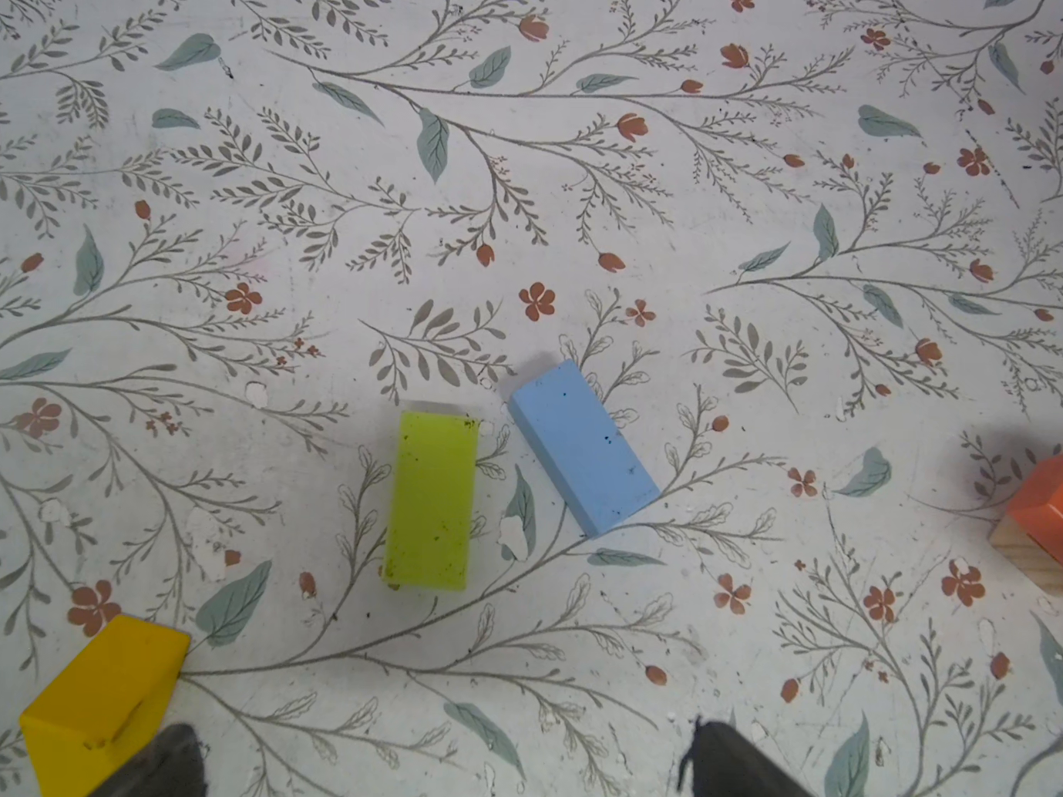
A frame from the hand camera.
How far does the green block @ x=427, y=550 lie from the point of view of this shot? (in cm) 19 cm.
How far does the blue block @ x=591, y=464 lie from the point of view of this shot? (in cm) 20 cm.
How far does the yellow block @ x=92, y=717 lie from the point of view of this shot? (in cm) 16 cm.
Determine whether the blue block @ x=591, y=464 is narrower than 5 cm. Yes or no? Yes.
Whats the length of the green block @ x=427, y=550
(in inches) 2 in.
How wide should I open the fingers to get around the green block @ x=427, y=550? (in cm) 3 cm.
